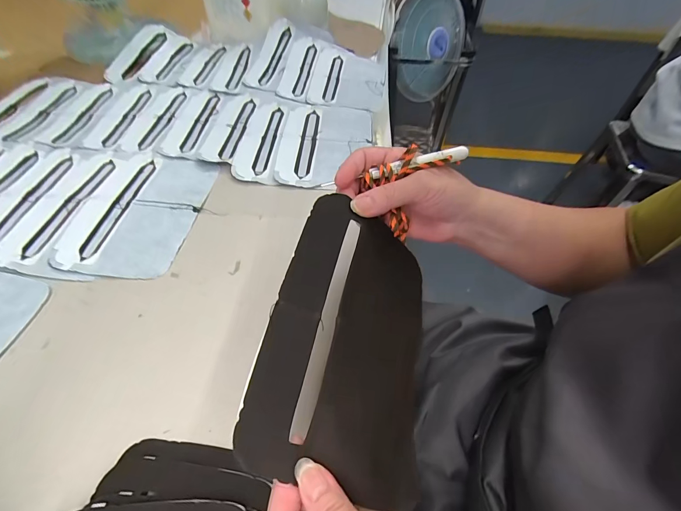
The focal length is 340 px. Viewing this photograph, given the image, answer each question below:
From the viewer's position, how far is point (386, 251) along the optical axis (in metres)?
0.288

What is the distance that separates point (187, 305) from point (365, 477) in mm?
226

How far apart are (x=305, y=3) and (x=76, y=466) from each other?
0.793m

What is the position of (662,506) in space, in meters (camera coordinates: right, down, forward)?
(0.163, 0.127, 0.171)

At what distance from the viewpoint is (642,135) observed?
101.1 cm

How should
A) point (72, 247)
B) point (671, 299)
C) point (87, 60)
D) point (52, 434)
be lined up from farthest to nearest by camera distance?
1. point (87, 60)
2. point (72, 247)
3. point (52, 434)
4. point (671, 299)

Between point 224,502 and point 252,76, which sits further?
point 252,76

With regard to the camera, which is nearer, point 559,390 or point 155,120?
point 559,390

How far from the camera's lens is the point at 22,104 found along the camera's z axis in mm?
579

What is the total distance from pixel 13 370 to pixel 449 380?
454mm

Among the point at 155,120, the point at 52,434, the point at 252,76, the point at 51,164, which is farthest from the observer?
the point at 252,76

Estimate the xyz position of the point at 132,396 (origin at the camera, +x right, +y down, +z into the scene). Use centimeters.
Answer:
(-17.1, 11.6, 27.7)

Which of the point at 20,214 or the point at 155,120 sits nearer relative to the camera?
the point at 20,214

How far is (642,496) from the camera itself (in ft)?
0.584

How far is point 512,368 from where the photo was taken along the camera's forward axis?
1.432 feet

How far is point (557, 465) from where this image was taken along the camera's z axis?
0.213 meters

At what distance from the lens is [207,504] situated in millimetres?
226

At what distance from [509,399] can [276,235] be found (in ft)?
1.071

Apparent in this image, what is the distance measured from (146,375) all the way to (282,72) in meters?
0.571

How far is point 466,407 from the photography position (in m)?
0.418

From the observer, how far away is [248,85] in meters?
0.607

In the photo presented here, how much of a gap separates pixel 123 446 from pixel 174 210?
254 millimetres

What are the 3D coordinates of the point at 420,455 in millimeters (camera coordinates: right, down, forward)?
(98, 243, 410)
